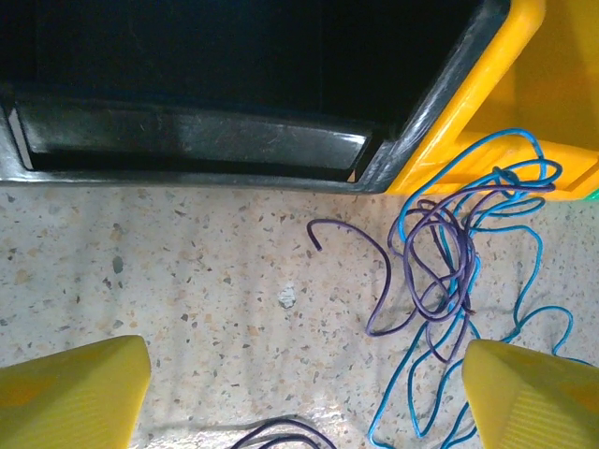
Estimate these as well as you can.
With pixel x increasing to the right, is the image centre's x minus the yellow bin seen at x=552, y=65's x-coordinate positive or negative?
negative

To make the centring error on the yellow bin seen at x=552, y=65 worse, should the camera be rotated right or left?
left

